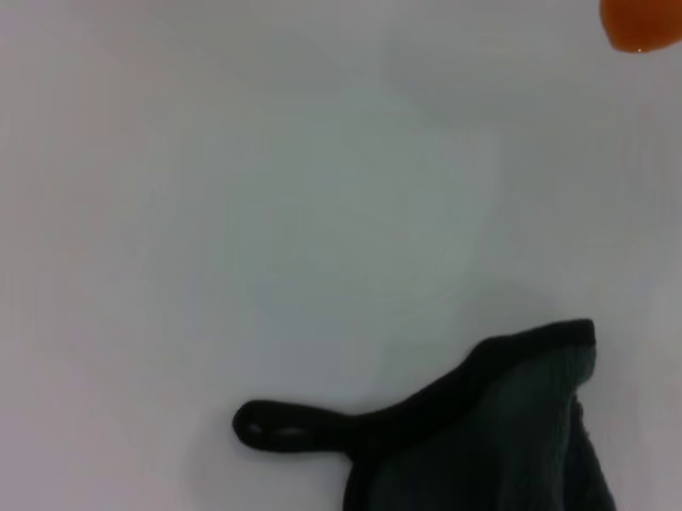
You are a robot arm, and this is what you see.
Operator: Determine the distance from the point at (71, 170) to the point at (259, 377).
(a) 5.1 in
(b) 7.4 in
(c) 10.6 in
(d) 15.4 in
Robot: (a)
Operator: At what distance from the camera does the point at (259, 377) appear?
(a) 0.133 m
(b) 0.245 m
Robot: (b)
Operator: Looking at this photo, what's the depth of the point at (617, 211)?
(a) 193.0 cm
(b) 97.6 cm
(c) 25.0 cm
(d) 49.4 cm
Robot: (c)
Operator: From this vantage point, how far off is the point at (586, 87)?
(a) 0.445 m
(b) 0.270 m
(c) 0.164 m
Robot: (b)
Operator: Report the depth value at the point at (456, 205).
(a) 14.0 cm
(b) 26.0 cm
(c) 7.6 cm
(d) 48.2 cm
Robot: (b)
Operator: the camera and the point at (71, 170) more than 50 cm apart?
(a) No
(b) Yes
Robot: (a)
